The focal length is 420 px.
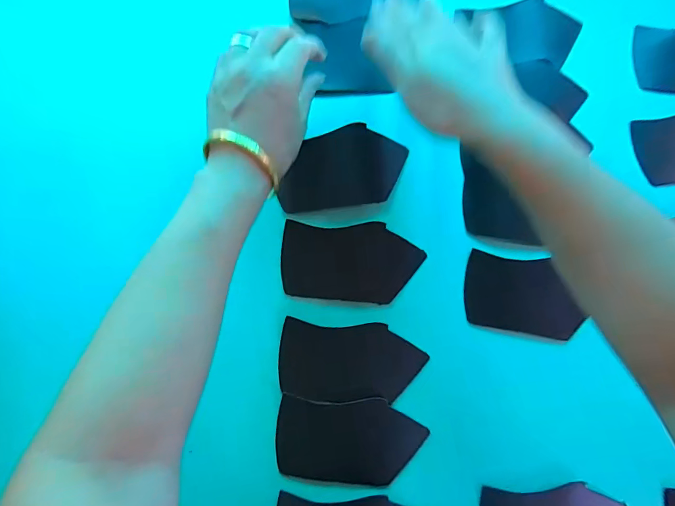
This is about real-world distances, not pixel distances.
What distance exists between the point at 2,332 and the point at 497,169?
625 millimetres

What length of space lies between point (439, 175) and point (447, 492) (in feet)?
0.953

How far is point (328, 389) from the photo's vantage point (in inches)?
14.57

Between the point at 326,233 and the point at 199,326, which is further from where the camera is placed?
the point at 326,233

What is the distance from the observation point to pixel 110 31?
0.611 meters

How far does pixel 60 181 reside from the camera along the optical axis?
0.594 metres

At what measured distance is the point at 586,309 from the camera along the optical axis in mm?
279

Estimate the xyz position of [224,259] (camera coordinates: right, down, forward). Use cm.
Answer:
(-7.7, 0.4, 28.6)

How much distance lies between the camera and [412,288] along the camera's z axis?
1.279ft

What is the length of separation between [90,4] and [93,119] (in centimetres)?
15.4

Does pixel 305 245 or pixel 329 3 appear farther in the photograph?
pixel 329 3

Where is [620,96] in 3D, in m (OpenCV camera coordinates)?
(0.303, -0.167, 0.440)

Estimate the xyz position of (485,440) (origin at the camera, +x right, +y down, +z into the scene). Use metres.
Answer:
(0.135, 0.171, 0.372)

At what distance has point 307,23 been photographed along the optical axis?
16.61 inches

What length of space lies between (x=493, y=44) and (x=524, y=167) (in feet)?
0.407

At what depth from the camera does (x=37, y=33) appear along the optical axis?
551mm

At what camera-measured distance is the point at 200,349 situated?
0.883 feet

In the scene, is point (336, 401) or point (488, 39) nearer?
point (488, 39)

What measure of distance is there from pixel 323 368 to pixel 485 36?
0.309 m

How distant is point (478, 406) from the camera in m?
0.375

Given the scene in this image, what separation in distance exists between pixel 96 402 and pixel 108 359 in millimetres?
25

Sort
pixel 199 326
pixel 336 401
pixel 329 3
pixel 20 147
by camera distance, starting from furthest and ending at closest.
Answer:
pixel 20 147 → pixel 329 3 → pixel 336 401 → pixel 199 326

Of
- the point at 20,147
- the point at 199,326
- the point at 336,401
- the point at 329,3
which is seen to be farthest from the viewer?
the point at 20,147
